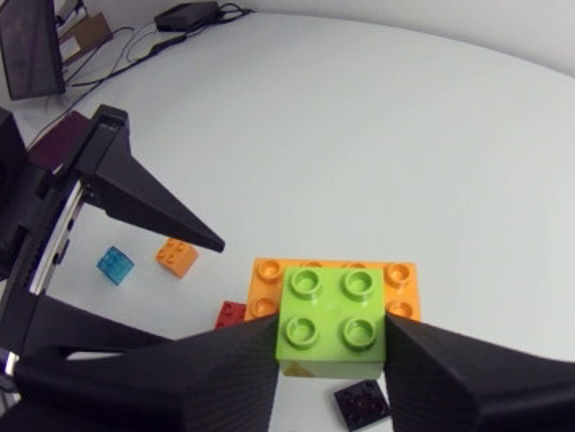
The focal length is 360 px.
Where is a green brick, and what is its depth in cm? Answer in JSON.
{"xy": [329, 343], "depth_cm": 10.3}
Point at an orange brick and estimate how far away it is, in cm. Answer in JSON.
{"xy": [398, 271], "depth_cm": 13.0}
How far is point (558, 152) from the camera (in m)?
0.37
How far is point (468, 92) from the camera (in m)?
0.47
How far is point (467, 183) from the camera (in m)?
0.36
